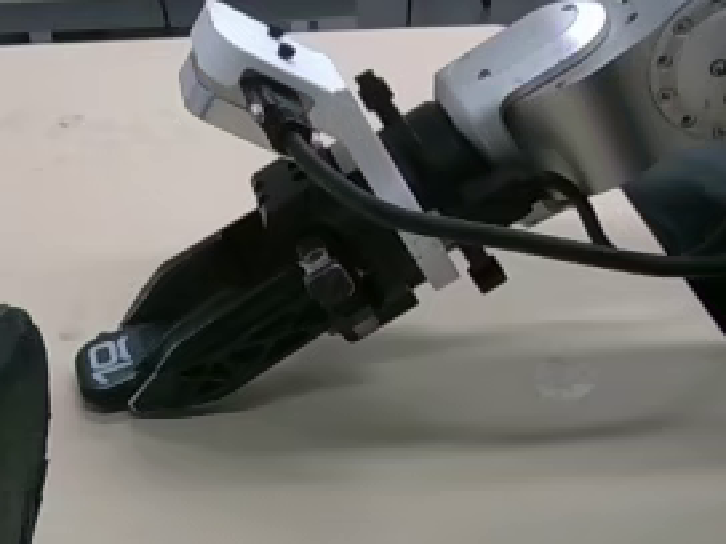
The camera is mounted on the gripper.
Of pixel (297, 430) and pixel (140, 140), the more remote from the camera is pixel (140, 140).
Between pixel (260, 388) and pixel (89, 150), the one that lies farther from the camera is pixel (89, 150).
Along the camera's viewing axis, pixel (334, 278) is 12.3 inches out.
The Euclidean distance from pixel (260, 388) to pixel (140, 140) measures 9.3 inches.
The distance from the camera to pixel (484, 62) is 13.3 inches.
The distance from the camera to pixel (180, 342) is 13.2 inches.
